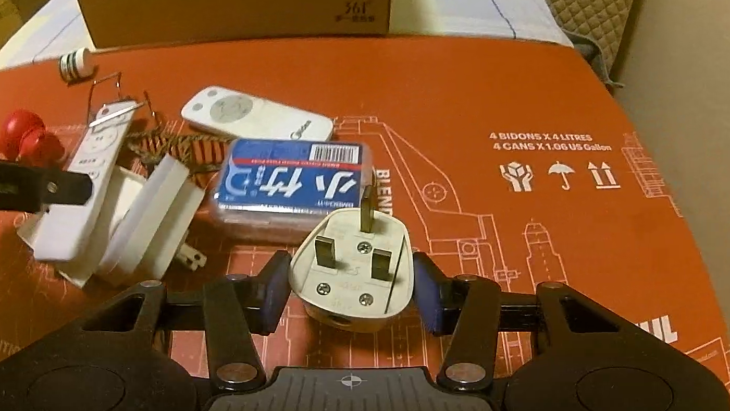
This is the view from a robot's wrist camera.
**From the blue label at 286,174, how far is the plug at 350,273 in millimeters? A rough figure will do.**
90 millimeters

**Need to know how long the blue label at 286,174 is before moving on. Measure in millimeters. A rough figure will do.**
76 millimeters

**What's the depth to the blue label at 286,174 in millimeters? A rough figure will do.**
203 millimeters

